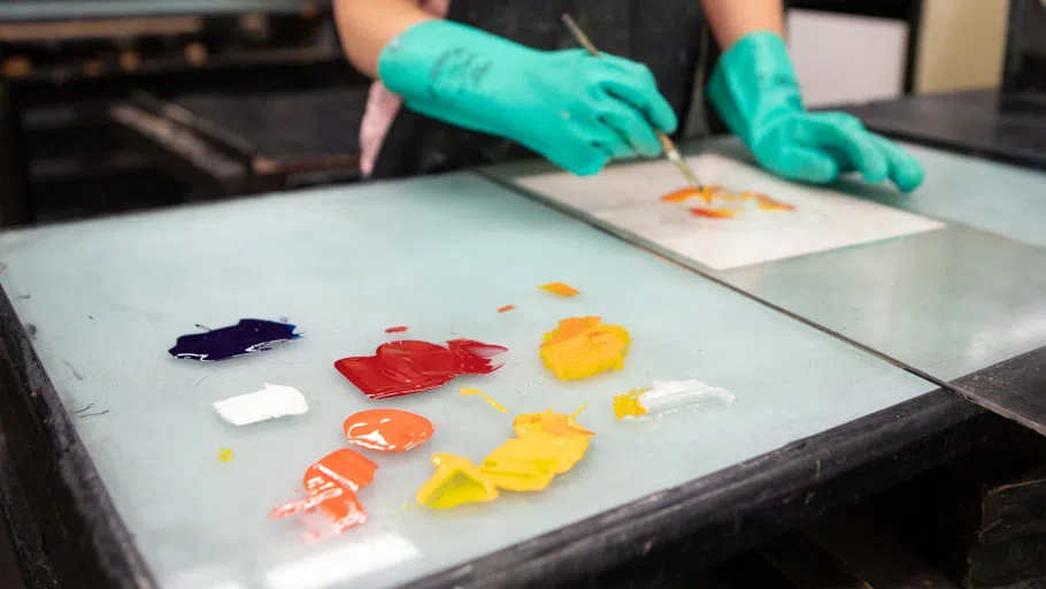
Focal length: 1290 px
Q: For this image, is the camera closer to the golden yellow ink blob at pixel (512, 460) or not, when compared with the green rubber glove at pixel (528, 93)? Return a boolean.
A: True
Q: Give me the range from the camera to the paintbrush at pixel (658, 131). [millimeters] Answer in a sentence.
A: The depth of the paintbrush at pixel (658, 131) is 1108 mm.
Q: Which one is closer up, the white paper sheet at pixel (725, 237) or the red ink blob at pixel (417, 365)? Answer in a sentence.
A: In the depth comparison of the white paper sheet at pixel (725, 237) and the red ink blob at pixel (417, 365), the closer one is the red ink blob.
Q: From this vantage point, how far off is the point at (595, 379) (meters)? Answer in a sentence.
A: In camera coordinates, the point at (595, 379) has a depth of 0.830 m.
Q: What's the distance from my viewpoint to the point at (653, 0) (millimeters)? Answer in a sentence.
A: The distance between the lens and the point at (653, 0) is 1311 mm.
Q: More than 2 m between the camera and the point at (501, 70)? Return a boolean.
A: False
